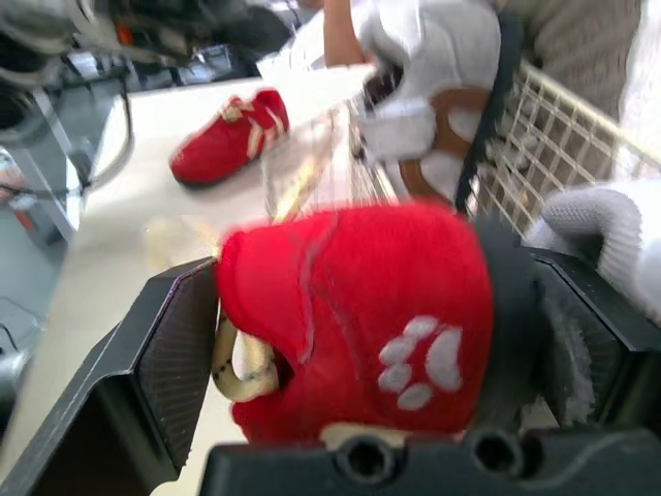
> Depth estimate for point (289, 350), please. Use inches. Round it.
About 3 inches
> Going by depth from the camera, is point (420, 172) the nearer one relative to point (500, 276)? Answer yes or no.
No
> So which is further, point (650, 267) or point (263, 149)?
Point (263, 149)
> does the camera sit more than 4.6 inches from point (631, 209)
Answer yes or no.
No
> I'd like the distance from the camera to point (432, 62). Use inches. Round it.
About 7 inches
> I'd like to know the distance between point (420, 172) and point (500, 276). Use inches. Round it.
About 5 inches
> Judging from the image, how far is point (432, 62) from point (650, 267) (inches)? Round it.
About 5 inches
